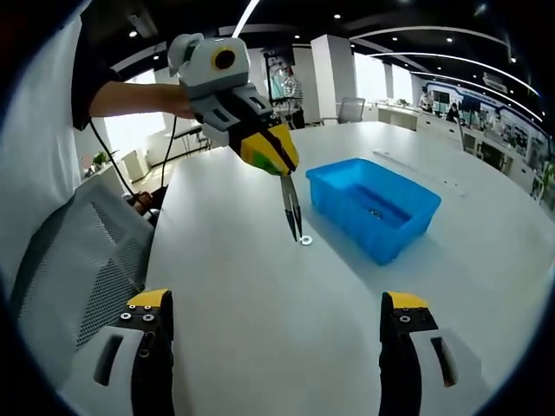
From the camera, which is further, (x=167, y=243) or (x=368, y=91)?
(x=368, y=91)

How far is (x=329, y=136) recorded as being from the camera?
64.6 centimetres

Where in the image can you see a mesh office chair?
(78,251)

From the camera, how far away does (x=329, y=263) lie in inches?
7.38

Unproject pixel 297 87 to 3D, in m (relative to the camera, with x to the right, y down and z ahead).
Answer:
(0.216, -1.453, 1.785)

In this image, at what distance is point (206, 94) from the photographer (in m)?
0.158

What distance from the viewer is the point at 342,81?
10.882 ft

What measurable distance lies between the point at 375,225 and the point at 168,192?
454 millimetres

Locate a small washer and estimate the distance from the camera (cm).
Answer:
(305, 240), 22.2 cm

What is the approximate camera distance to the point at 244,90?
177 millimetres

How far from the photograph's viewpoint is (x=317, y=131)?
0.736m

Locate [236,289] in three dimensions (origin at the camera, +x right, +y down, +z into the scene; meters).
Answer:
(-0.044, 0.080, 0.175)

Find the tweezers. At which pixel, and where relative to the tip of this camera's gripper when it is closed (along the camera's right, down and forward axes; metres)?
(290,204), offset (0.009, -0.070, 0.062)

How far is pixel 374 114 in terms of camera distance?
8.092 feet

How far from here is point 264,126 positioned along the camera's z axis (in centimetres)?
16.6

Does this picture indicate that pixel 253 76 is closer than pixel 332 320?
No

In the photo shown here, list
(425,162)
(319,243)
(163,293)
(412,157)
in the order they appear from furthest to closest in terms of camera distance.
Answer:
(412,157)
(425,162)
(319,243)
(163,293)

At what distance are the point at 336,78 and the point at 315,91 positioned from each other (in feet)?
2.304

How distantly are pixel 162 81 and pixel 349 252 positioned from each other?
4.792 m

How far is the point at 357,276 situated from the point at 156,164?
4.875 meters
